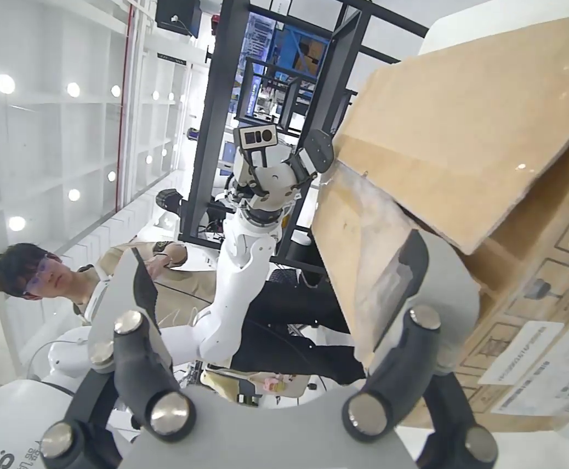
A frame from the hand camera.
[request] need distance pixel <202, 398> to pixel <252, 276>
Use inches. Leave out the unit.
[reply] 18.4
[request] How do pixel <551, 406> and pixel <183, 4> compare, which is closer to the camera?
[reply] pixel <551, 406>
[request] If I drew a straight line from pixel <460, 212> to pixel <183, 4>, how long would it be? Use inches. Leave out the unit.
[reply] 137.8
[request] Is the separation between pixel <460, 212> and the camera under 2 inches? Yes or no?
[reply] No.
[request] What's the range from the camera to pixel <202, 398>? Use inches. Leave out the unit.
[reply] 2.5
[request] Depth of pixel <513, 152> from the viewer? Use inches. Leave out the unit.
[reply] 4.5
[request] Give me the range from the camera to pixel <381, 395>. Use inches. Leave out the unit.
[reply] 2.5
